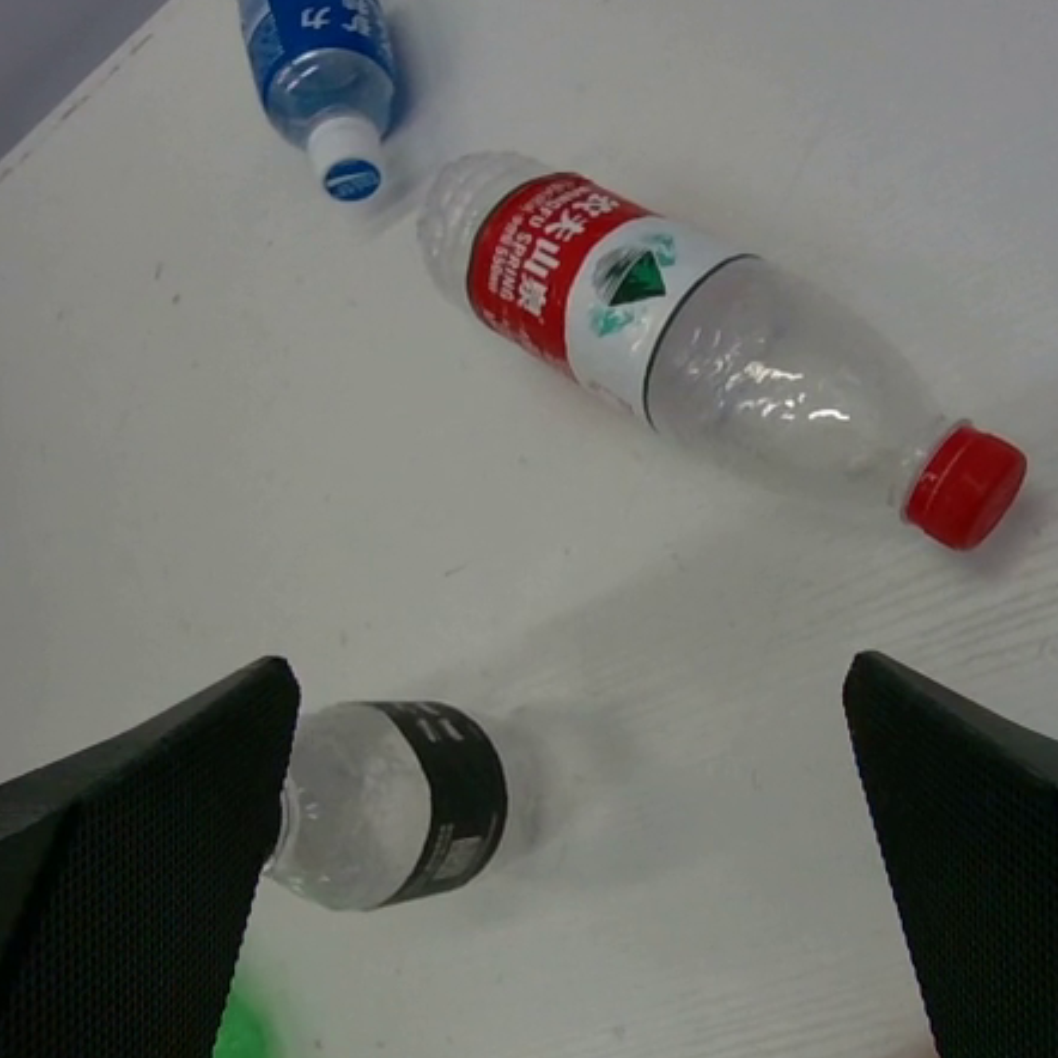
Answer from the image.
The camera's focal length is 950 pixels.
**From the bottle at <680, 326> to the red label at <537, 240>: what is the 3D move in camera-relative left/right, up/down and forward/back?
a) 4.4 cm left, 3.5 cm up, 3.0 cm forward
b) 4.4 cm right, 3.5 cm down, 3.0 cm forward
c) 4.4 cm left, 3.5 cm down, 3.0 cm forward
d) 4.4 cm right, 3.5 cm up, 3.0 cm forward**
a) 4.4 cm left, 3.5 cm up, 3.0 cm forward

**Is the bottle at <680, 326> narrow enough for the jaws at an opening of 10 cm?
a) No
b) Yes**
b) Yes

